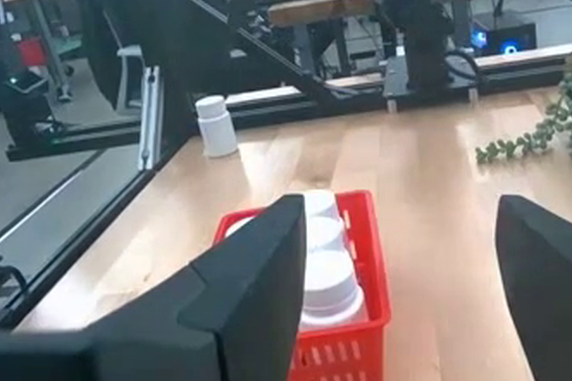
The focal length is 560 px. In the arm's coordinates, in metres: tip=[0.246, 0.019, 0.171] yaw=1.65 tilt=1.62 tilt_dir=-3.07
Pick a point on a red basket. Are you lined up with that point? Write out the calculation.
Red basket: at (338, 354)
Spot straight below the gripper: below the image
Error right in the image ≈ -0.039 m
Error up in the image ≈ 0.139 m
Image right, in the arm's axes = (cos(yaw), sin(yaw)) = (cos(1.65), sin(1.65)) = (-0.079, 0.997)
Image up, in the arm's axes = (-sin(yaw), cos(yaw)) = (-0.997, -0.079)
Move = error right * image right + error up * image up = -0.039 * (-0.079, 0.997) + 0.139 * (-0.997, -0.079) = (-0.136, -0.050) m
New position = tip + move = (0.246, 0.019) + (-0.136, -0.050) = (0.110, -0.031) m
Distance to move = sqrt((-0.136)^2 + (-0.050)^2) = 0.145 m
Lined up (within 0.02 m)? 0.145 >= 0.02, so no
